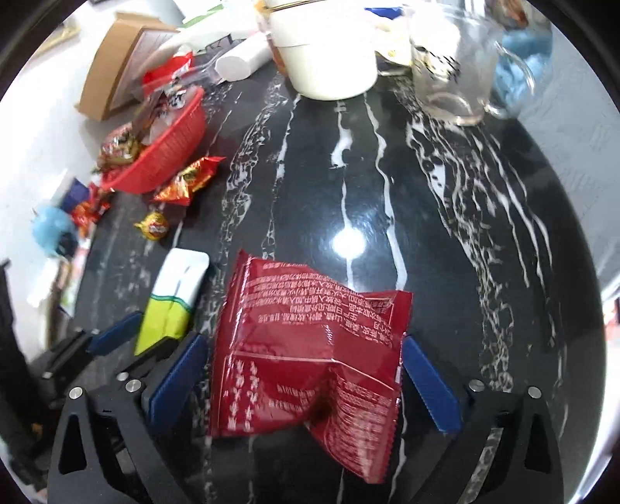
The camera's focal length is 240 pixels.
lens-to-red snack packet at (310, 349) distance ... 9 cm
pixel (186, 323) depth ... 15 cm
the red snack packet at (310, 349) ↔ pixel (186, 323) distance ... 11 cm
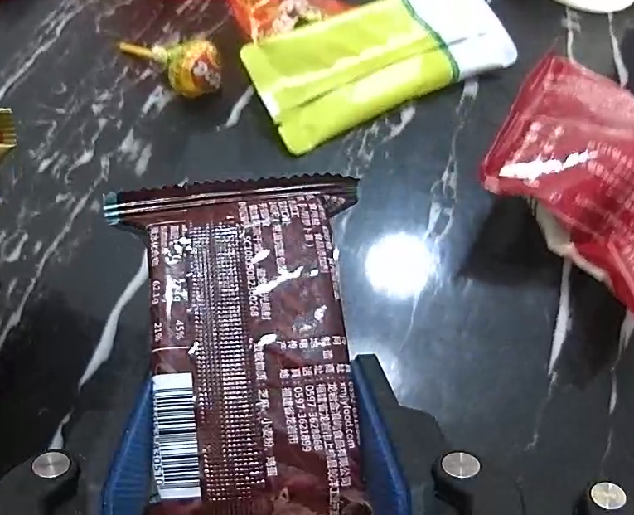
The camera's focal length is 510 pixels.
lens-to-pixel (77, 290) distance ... 18 cm
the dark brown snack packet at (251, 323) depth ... 11 cm
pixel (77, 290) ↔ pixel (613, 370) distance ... 20 cm
